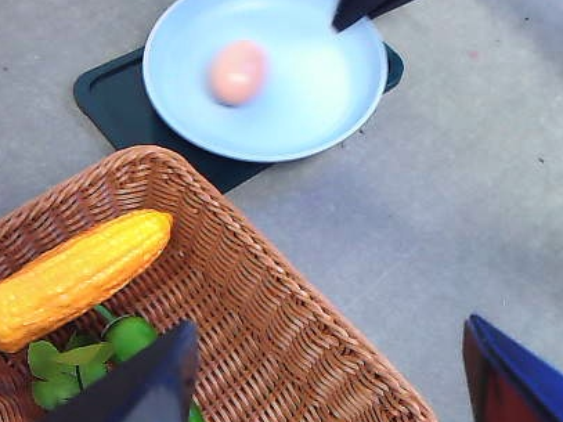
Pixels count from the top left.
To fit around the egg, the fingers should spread 5.0 cm.
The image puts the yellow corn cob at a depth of 40.1 cm.
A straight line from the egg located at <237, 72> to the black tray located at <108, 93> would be 11.3 cm long.
